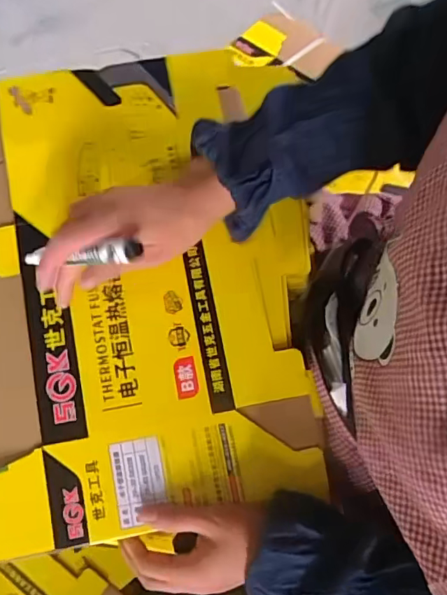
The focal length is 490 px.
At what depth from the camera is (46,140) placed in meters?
0.491

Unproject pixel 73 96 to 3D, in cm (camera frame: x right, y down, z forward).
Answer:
(-15.2, -20.0, 50.2)

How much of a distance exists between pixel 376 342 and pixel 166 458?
207 mm

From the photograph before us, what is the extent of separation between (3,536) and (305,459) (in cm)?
26.5

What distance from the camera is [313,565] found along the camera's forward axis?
371 mm

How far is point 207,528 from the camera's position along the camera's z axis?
38.8 cm

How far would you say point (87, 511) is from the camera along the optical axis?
15.92 inches

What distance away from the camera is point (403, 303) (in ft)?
1.006

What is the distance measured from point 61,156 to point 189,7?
1129 mm

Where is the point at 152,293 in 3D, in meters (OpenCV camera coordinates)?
(-0.067, -0.003, 0.461)

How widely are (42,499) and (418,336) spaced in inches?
12.95

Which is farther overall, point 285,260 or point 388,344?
point 285,260

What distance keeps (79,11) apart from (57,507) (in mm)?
1294

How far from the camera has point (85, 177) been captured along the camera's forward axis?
48.2 cm

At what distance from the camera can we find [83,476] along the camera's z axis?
1.351 ft

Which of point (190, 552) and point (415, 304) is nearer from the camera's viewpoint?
point (415, 304)

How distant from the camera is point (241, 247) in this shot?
1.512 ft

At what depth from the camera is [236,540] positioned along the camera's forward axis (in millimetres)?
382

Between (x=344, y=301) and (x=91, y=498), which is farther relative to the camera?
(x=344, y=301)

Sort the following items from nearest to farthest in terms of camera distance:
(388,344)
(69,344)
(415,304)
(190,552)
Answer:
(415,304), (388,344), (190,552), (69,344)

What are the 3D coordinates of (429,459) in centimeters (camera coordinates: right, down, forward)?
(11.3, 8.9, 26.9)

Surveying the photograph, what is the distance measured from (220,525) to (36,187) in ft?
1.157

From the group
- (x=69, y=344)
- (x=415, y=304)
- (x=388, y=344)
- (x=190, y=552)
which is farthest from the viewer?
(x=69, y=344)
